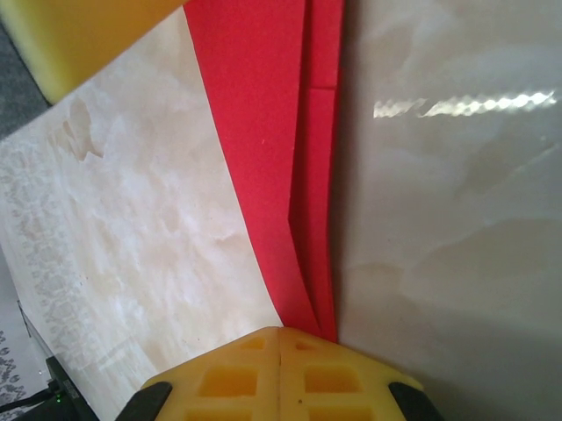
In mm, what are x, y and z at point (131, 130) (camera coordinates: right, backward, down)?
(-52, -119, -29)

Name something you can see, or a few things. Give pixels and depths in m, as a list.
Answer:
- paper (263,131): 0.069 m

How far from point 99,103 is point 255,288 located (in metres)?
0.097

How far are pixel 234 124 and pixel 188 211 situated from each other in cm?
4.2

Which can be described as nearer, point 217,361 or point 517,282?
point 517,282

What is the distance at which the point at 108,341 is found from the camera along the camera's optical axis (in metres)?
0.224

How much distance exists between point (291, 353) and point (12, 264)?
22.47 inches

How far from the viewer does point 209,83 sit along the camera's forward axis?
7.5 cm

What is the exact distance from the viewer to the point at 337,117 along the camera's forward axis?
62 millimetres

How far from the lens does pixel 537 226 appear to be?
0.150 ft

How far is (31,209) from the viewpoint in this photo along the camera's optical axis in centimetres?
28.5

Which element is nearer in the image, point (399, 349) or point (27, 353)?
point (399, 349)

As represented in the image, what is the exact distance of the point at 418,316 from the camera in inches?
2.43

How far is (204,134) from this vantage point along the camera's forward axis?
0.091 m

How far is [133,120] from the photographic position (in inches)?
4.58

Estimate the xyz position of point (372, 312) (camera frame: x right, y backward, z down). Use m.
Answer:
(0.018, -0.068, 0.020)

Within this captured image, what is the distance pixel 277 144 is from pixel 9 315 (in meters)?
0.711

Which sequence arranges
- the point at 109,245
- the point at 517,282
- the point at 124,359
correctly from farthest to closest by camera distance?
1. the point at 124,359
2. the point at 109,245
3. the point at 517,282
